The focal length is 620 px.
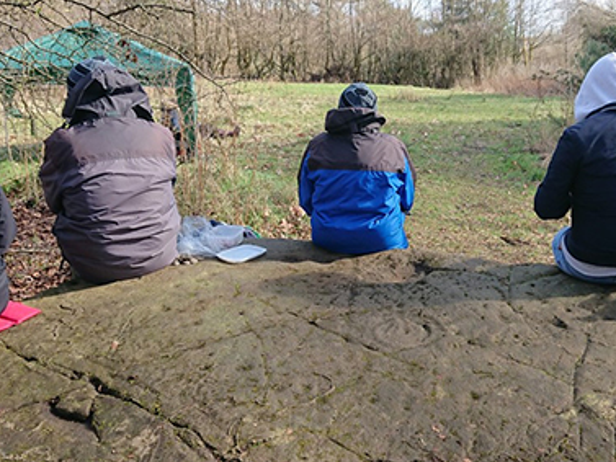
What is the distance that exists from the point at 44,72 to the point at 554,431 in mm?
5374

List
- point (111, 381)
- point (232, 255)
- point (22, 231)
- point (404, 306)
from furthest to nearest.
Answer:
point (22, 231) → point (232, 255) → point (404, 306) → point (111, 381)

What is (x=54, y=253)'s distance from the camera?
6647mm

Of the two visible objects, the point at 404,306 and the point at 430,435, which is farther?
the point at 404,306

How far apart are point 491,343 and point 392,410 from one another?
72cm

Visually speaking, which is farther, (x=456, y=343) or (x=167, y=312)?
(x=167, y=312)

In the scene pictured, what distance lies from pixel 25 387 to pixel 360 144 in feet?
8.32

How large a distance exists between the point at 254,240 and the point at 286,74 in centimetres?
2969

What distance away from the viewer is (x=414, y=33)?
3580 cm

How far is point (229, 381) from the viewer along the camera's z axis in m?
2.82

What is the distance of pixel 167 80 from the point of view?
7.32 meters

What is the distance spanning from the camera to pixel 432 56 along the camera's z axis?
3494 centimetres

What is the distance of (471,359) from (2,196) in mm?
2569

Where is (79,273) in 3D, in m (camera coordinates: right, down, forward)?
(-1.48, 0.28, 4.24)

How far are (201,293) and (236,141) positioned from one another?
4.12 m

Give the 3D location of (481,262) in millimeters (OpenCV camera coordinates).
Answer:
(1203, 215, 4157)

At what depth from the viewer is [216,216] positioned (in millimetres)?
6850

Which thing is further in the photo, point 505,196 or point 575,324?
point 505,196

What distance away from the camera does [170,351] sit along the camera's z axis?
10.2 ft

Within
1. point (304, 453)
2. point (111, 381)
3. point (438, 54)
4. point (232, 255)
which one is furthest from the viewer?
point (438, 54)

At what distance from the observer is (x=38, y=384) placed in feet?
9.73

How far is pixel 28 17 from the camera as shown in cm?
602

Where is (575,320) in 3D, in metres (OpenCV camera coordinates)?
(1.40, 0.47, 3.07)
